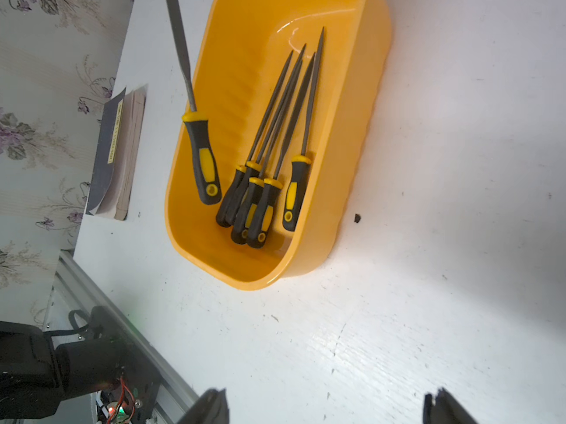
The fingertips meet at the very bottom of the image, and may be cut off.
> What forward distance along the approach axis separates the fingertips from the storage box at pixel column 356, row 127? [centimetres]
16.3 cm
> What vertical jog, in the gripper's frame, puts the fingertips in line with the storage box at pixel column 356, row 127? [centimetres]
5.9 cm up
> Estimate the left/right move needed to align the gripper with the storage box at pixel column 356, row 127. [centimetres]
2.6 cm right
